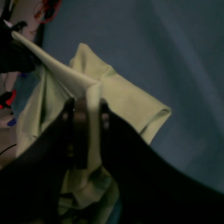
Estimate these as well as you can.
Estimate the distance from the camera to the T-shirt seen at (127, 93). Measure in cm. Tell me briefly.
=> 19.0 centimeters or so.
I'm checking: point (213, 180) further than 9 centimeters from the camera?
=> yes
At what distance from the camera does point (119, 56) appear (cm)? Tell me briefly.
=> Estimated at 21.3 centimeters.
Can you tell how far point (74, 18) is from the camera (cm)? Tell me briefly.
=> About 30.8 centimeters.
